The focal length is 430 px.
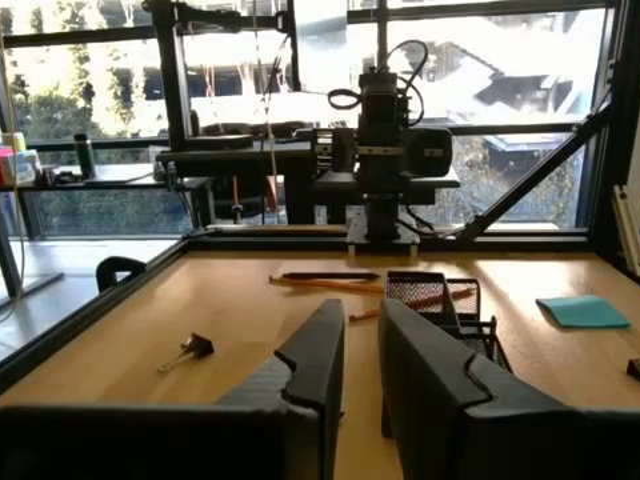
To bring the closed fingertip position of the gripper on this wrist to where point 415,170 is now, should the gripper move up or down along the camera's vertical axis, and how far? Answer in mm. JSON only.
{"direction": "up", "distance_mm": 111}

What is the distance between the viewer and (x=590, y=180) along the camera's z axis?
0.701 metres

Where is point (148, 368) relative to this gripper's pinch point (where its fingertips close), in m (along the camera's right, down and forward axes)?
(-0.186, 0.112, 0.329)

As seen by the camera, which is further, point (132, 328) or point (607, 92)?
point (607, 92)

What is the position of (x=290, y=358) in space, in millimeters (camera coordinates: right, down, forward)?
(-5, 20, 72)

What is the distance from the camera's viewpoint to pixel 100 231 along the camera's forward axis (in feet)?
11.274

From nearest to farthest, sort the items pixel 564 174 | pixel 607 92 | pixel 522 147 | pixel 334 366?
pixel 334 366
pixel 607 92
pixel 564 174
pixel 522 147

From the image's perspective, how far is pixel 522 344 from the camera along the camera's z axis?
1.477ft

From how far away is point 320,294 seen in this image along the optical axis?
1.960 ft

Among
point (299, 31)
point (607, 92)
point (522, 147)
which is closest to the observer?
point (607, 92)

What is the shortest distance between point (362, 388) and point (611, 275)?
450mm

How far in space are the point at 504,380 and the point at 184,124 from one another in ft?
3.932

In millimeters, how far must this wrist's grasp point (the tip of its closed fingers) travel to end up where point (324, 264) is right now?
597

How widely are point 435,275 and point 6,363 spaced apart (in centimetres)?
43.4

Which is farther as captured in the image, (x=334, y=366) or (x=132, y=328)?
(x=132, y=328)

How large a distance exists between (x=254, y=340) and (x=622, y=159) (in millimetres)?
609

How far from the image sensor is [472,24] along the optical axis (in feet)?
9.017

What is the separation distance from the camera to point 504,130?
2.846 meters

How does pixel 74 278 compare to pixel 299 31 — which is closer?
pixel 299 31

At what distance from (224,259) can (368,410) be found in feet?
1.500

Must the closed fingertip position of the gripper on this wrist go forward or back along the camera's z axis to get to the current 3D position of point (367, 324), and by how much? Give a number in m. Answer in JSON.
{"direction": "forward", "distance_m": 0.402}

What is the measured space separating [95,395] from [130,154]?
315.5cm

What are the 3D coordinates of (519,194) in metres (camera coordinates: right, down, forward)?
(0.323, -0.075, 0.698)

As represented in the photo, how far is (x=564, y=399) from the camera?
14.32 inches

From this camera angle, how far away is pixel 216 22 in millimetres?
1174

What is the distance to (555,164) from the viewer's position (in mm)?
673

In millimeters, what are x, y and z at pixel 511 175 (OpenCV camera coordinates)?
(1292, -436, 2908)
